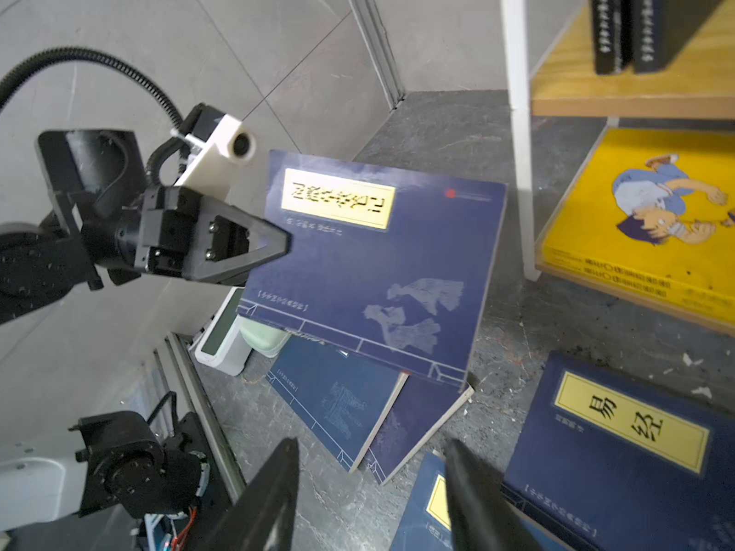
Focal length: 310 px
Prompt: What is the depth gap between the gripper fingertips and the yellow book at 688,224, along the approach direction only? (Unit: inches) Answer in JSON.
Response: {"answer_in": 7.0}

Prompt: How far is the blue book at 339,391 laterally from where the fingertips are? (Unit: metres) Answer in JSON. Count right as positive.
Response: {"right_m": -0.033}

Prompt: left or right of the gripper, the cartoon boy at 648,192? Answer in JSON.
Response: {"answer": "right"}

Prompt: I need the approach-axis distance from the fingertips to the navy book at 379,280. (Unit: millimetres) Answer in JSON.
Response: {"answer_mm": 133}

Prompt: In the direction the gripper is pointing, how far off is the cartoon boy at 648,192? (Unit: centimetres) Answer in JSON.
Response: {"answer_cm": 21.5}

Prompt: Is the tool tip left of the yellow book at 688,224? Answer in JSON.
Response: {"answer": true}

